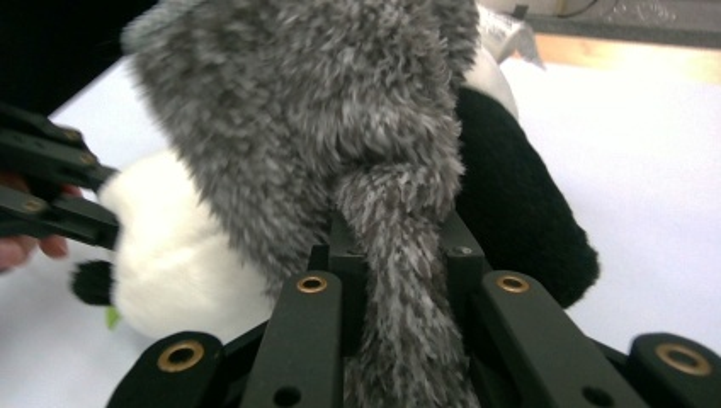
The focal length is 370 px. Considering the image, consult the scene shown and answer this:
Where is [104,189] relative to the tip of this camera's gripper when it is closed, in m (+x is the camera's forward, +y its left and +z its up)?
(0.071, 0.136, 0.014)

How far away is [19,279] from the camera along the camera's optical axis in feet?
1.000

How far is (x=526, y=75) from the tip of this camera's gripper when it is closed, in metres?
0.261

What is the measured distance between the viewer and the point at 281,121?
88 millimetres

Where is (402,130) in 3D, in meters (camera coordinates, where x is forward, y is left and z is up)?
(0.078, -0.009, 0.016)

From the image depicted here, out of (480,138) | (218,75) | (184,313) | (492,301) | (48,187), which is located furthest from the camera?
(48,187)

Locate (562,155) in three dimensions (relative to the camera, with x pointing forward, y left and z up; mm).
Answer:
(255, -140, 33)

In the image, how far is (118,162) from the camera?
1.185ft

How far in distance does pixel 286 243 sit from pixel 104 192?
0.139 m

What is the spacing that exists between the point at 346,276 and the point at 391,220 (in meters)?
0.015

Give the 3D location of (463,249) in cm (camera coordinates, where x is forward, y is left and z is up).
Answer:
(7.8, -2.2, -1.0)

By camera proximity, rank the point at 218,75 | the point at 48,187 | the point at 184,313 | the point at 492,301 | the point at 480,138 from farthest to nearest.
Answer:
the point at 48,187 > the point at 184,313 > the point at 480,138 > the point at 218,75 > the point at 492,301

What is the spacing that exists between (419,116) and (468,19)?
27 mm

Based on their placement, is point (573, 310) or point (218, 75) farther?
point (573, 310)

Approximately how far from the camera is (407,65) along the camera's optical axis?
0.259ft

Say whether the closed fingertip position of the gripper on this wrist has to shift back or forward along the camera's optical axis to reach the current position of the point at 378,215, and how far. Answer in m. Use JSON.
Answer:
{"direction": "back", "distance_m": 0.033}

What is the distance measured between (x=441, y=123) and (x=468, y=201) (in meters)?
0.035

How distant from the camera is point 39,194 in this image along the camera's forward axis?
0.670 ft

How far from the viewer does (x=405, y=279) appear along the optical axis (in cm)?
7.4

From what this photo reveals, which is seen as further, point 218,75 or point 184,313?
point 184,313

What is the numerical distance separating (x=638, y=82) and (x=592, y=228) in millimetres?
139

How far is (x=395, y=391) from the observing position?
7.2 centimetres

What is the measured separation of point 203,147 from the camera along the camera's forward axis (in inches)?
3.53

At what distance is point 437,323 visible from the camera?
0.237 ft

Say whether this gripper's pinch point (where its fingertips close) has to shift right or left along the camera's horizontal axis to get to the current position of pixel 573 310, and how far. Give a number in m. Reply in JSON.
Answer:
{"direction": "right", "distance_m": 0.107}

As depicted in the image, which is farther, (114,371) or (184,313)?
(114,371)
